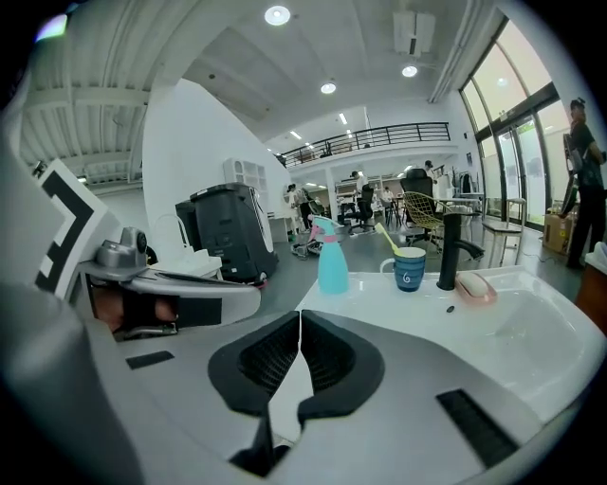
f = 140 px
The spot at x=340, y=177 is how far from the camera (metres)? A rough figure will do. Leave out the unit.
5.7
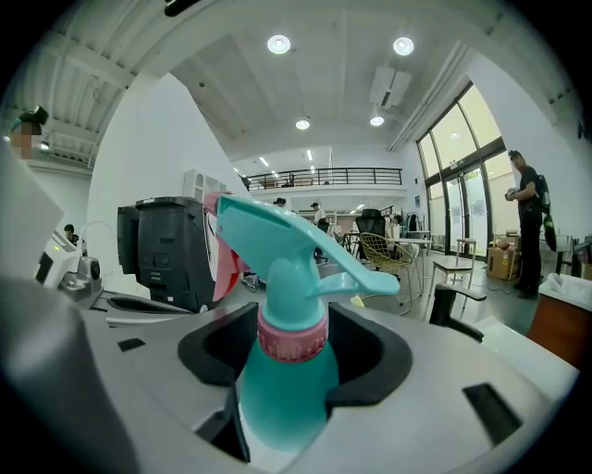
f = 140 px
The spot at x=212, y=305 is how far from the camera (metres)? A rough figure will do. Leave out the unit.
1.1
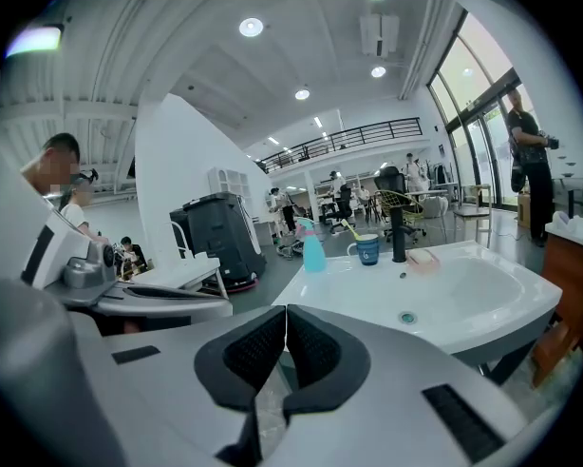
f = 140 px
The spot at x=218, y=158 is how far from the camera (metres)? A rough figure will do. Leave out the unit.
2.8
